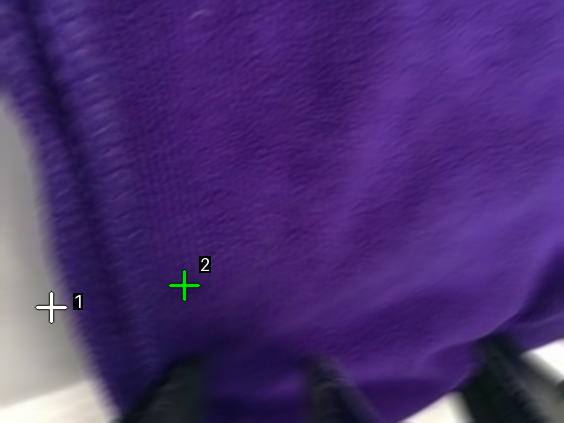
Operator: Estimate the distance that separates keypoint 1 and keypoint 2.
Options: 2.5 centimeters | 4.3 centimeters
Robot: 2.5 centimeters
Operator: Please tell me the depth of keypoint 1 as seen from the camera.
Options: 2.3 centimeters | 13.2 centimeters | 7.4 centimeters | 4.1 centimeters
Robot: 13.2 centimeters
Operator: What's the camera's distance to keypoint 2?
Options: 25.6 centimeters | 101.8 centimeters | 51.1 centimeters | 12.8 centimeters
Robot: 12.8 centimeters
